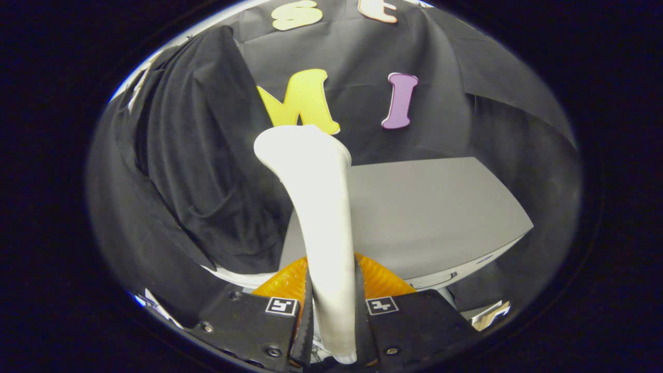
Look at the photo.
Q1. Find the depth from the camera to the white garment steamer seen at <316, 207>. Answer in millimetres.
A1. 123 mm

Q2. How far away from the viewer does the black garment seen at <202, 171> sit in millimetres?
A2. 167 mm

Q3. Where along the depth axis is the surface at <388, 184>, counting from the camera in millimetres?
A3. 363 mm

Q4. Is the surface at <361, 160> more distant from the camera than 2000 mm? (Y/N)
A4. N

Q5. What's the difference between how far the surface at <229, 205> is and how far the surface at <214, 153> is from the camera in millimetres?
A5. 38 mm

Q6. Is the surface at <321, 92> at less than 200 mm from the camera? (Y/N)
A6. N

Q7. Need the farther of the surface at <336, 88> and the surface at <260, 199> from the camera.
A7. the surface at <336, 88>

